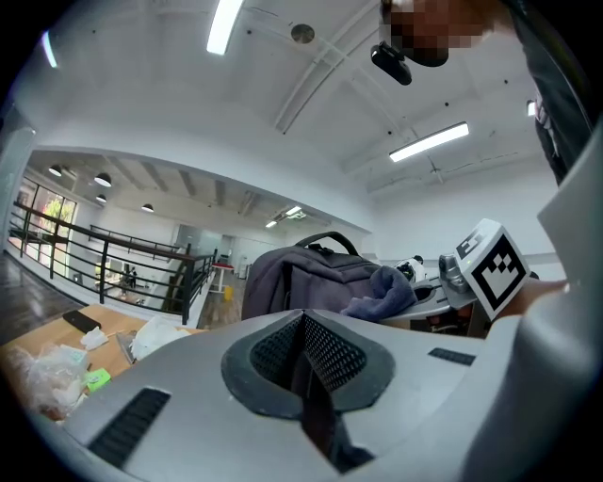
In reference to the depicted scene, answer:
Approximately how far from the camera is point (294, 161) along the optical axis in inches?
92.44

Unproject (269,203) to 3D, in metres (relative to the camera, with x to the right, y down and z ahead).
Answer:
(-1.116, -1.290, 4.830)

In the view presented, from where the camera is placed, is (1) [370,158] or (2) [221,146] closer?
(2) [221,146]

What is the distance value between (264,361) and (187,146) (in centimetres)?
253.3

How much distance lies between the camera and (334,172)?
9.210ft

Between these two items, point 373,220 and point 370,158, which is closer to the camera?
point 370,158

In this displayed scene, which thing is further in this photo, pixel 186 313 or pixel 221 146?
pixel 221 146

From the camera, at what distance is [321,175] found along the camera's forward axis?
8.650ft

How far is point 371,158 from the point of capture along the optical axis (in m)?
2.382

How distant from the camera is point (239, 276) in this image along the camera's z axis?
4.955m

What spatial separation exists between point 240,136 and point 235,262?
4184 millimetres

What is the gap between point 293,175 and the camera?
2327 millimetres

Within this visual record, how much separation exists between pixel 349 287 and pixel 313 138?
295.2cm

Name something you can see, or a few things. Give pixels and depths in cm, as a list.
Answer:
- cloth [382, 291]: 16.9 cm
- backpack [296, 278]: 17.7 cm

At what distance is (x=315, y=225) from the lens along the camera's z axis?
16.662 ft

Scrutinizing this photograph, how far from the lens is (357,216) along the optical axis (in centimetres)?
308.3

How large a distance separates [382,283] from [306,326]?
0.127 m

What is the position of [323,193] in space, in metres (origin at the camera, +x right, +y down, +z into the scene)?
(0.416, -0.905, 2.634)
